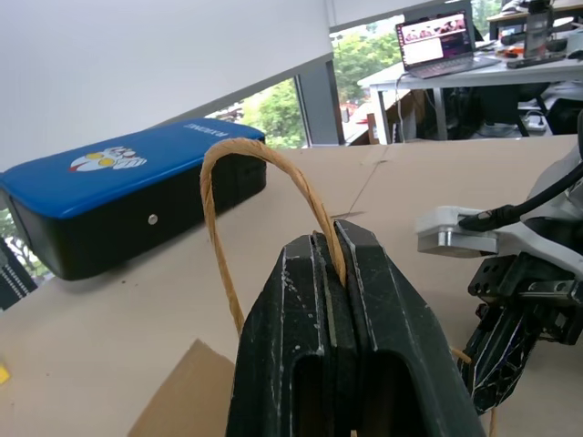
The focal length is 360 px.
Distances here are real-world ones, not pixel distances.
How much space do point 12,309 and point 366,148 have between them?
0.606 m

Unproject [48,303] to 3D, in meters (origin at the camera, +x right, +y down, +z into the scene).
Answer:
(-0.306, 0.106, 0.444)

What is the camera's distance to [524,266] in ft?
0.667

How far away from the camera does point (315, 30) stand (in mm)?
1325

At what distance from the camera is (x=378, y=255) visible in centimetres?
7.2

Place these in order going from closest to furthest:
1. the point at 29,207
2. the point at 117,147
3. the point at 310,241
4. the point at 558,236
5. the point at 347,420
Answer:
the point at 347,420, the point at 310,241, the point at 558,236, the point at 29,207, the point at 117,147

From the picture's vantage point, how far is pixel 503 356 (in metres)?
0.200

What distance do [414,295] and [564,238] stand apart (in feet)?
0.624

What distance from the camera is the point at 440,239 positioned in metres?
0.211

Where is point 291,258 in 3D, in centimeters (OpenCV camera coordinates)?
(0.0, 0.8, 7.3)

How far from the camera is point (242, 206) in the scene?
1.886 feet

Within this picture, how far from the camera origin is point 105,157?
0.489m

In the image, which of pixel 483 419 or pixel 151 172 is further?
pixel 151 172

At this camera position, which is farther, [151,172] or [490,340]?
[151,172]

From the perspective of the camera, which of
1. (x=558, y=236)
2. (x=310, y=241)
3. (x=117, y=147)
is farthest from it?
(x=117, y=147)

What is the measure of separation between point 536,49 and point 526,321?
4.453ft

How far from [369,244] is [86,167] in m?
0.482

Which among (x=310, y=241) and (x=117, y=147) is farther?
(x=117, y=147)

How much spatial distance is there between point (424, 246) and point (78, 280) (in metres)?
0.450

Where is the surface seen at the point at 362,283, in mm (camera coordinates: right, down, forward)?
(13, 12, 65)

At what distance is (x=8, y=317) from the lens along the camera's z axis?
439 millimetres

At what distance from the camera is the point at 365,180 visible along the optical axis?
1.864 ft

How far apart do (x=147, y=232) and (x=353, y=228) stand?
41.9 centimetres
